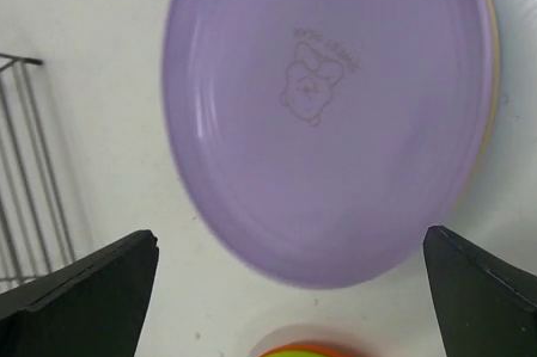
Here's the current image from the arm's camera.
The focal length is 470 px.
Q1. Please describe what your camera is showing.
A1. A lavender plate with a small bear design lies on a white surface, with a metal wire rack to the left, part of a round orange and green object at the bottom, and two dark gripper fingers at the lower corners.

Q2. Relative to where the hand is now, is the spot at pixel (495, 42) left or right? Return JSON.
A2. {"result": "right"}

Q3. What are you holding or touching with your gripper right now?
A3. Nothing, it's empty.

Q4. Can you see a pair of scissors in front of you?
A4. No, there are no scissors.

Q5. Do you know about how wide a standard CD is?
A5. A standard CD is about 12 centimeters across.

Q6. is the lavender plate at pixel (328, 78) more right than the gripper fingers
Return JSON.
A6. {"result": true}

